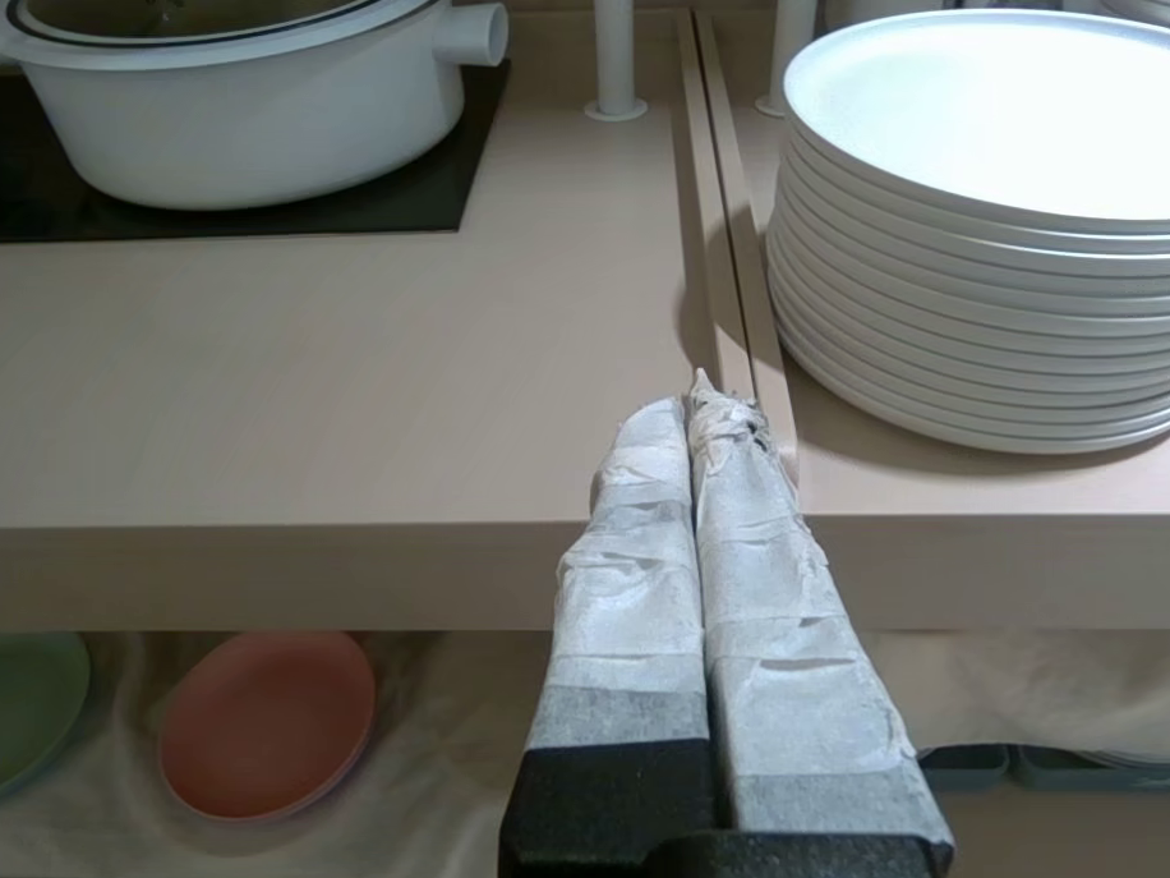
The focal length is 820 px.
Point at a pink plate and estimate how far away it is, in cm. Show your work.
Location: (266, 726)
Edges: (162, 727), (369, 727)
Span in pixels = 369 - 162 = 207 px
True span: about 19.0 cm
Distance from the camera = focal length * true span / span in pixels = 820 * 19.0 / 207 = 75.3 cm
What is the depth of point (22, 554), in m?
0.39
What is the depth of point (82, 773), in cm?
72.9
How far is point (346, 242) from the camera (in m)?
0.56
